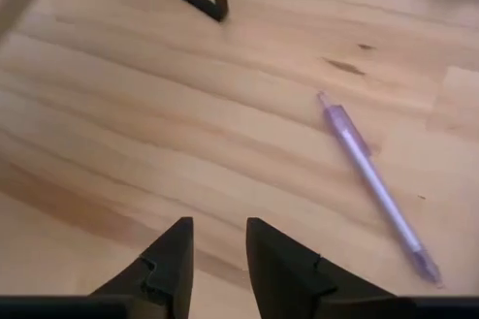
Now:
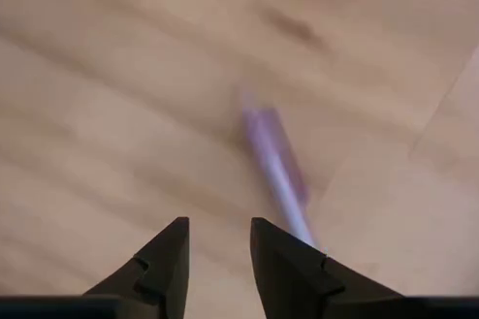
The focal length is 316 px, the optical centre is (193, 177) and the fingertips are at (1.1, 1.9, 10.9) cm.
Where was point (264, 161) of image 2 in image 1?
[339, 134]
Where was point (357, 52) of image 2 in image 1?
[383, 75]
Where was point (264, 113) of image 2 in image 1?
[335, 109]
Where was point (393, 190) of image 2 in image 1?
[423, 146]
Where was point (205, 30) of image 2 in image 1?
[292, 70]
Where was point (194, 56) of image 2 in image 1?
[287, 83]
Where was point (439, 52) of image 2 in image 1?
[429, 71]
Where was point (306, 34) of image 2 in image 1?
[352, 69]
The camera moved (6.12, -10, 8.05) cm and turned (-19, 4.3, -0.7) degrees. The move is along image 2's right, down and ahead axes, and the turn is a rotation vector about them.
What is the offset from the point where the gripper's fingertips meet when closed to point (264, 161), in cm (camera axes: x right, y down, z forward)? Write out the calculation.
Same point in image 1: (339, 134)
Lens distortion: small
Corrected for the turn = (339, 134) rotated by (19, -4.3, 0.7) degrees = (326, 23)
Disparity in y = 23 − 161 = -138 px
Pixels from centre = 23 − 177 = -154 px
Depth = (focal length × move down − pixels from centre × move ahead) ÷ disparity = (316 × (-10) − (-154) × 8.05) ÷ (-138) = (-3160 − (-1239.7)) ÷ (-138) = -1920.3 ÷ (-138) = 13.9 cm
Right of the camera = (x − centre x) × depth ÷ focal length = (264 − 193) × 13.9 ÷ 316 = 3.1 cm
Down from the camera = (y − centre y) × depth ÷ focal length = (161 − 177) × 13.9 ÷ 316 = -0.7 cm
From the fingertips = (right, down, depth) − fingertips = (3.1, -0.7, 13.9) − (1.1, 1.9, 10.9) = (2.0, -2.6, 3.0) cm
Would the fingertips close on that exact spot? no
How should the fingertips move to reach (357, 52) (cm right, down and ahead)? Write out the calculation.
Same point in image 1: (383, 75)
Lens distortion: small
Corrected for the turn = (383, 75) rotated by (19, -4.3, 0.7) degrees = (385, -49)
Disparity in y = -49 − 52 = -101 px
Pixels from centre = -49 − 177 = -226 px
Depth = (focal length × move down − pixels from centre × move ahead) ÷ disparity = (316 × (-10) − (-226) × 8.05) ÷ (-101) = (-3160 − (-1819.3)) ÷ (-101) = -1340.7 ÷ (-101) = 13.3 cm
Right of the camera = (x − centre x) × depth ÷ focal length = (357 − 193) × 13.3 ÷ 316 = 6.9 cm
Down from the camera = (y − centre y) × depth ÷ focal length = (52 − 177) × 13.3 ÷ 316 = -5.3 cm
From the fingertips = (right, down, depth) − fingertips = (6.9, -5.3, 13.3) − (1.1, 1.9, 10.9) = (5.8, -7.2, 2.4) cm
Would the fingertips close on that exact spot? no
